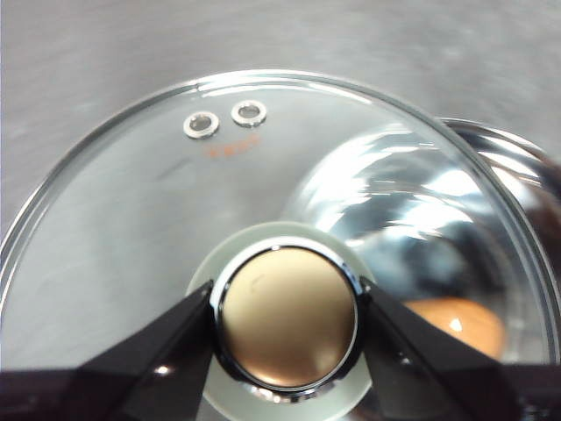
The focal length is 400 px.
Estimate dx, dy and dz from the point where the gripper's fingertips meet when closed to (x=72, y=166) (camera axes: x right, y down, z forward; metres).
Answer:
(-0.100, -0.048, 0.053)

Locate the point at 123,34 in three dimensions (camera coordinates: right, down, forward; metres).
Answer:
(-0.183, -0.197, 0.448)

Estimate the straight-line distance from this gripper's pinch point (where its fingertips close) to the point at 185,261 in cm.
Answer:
26.3

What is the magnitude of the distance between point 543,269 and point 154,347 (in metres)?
0.166

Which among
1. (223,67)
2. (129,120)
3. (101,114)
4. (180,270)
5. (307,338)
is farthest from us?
(223,67)

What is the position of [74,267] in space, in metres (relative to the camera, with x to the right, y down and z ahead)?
(-0.195, 0.052, 0.367)

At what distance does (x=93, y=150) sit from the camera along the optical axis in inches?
7.77

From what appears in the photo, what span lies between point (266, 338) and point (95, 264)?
1.045 ft

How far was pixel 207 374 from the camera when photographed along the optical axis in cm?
11.0

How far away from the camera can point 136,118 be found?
0.216 m

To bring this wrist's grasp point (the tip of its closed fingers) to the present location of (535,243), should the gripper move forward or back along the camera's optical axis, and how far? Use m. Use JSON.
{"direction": "forward", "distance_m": 0.042}

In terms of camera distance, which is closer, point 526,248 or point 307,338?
point 307,338

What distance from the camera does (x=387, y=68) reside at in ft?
1.536

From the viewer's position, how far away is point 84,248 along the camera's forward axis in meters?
0.374

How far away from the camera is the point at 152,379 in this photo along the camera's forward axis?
3.01 inches

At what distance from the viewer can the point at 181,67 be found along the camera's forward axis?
0.442 m

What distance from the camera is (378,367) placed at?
10.1 centimetres

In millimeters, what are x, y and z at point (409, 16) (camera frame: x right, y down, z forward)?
(152, -242, 497)

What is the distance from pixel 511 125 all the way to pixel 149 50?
419 mm

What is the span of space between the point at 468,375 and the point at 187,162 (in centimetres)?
32.7

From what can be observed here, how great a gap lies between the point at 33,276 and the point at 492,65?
1.794 feet

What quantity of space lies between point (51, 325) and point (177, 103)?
25.0cm

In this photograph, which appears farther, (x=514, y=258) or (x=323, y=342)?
(x=514, y=258)

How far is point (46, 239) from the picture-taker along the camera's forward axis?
37.4 centimetres

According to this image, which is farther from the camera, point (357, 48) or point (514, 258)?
point (357, 48)

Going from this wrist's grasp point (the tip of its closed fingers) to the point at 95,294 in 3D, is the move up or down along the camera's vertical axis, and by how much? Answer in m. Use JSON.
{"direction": "down", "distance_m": 0.048}

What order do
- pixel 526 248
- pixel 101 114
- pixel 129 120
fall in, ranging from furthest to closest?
pixel 101 114
pixel 129 120
pixel 526 248
